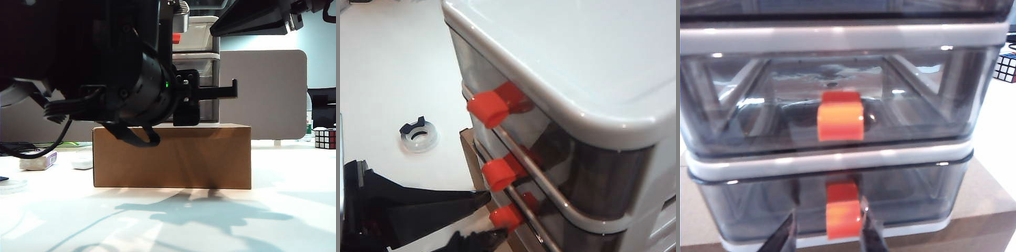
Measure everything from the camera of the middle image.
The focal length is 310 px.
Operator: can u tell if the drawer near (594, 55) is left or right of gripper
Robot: right
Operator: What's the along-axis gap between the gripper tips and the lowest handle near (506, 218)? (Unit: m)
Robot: 0.075 meters
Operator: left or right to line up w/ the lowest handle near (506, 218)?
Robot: right
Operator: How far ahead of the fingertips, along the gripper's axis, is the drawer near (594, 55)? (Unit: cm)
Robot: 4.0 centimeters
